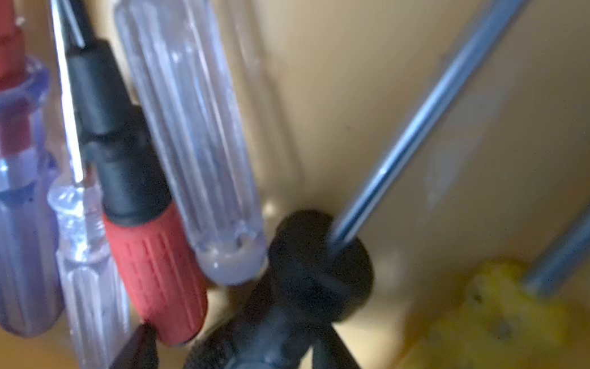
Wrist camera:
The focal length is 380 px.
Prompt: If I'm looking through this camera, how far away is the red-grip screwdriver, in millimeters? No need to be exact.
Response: 87mm

